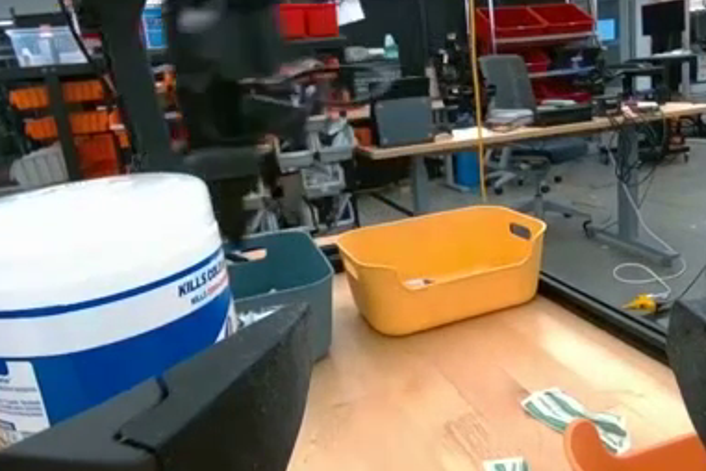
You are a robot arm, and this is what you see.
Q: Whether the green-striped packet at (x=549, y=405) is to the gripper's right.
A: yes
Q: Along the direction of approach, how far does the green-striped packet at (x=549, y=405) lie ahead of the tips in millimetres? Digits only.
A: 269
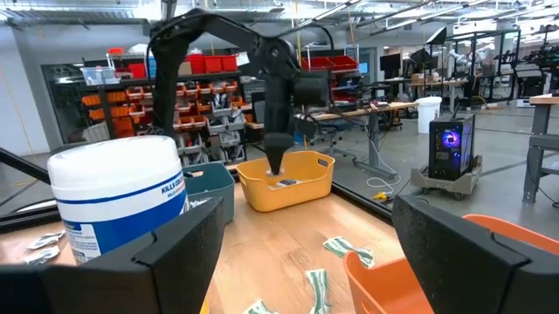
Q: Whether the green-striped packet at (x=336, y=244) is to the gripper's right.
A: yes
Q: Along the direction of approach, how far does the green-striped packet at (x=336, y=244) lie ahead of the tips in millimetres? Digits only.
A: 269
